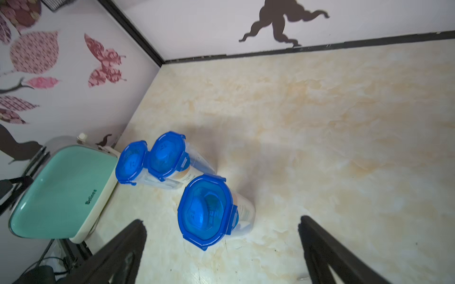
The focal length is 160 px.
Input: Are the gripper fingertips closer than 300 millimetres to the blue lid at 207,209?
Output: yes
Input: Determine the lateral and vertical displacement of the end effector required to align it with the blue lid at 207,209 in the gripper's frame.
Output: left: 21 millimetres; down: 97 millimetres
